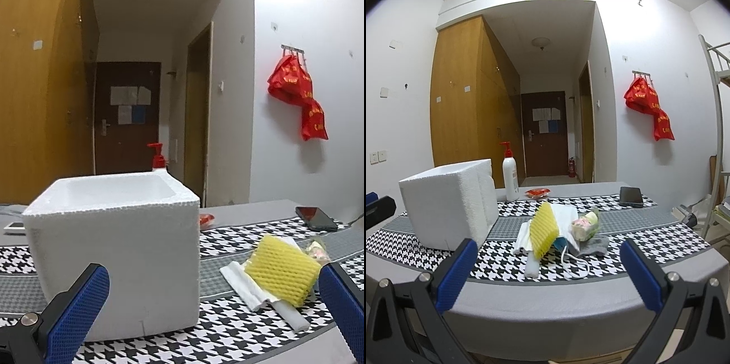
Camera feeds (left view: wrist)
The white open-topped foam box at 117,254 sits 0.228 metres from the camera.
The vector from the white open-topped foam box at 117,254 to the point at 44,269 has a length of 0.076 metres.
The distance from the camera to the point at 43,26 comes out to 1.191 metres.
